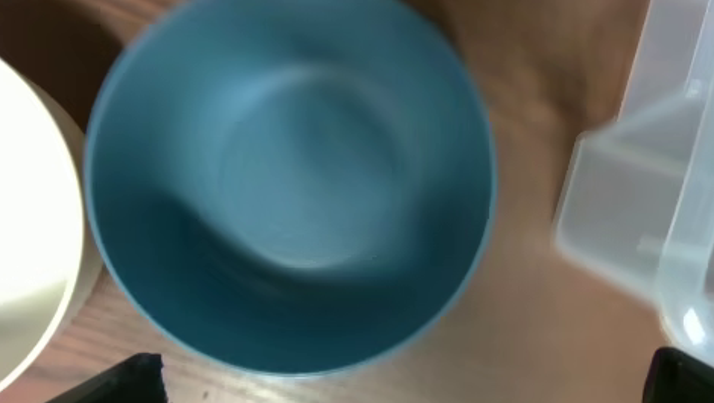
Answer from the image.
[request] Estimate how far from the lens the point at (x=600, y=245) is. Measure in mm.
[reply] 277 millimetres
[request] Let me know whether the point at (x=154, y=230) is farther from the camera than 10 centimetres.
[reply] yes
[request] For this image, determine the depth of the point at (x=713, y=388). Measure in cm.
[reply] 7.3 centimetres
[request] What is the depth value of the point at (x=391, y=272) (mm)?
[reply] 260 millimetres
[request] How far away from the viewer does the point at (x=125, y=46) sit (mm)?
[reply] 271 millimetres
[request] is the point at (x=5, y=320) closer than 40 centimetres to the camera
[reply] yes
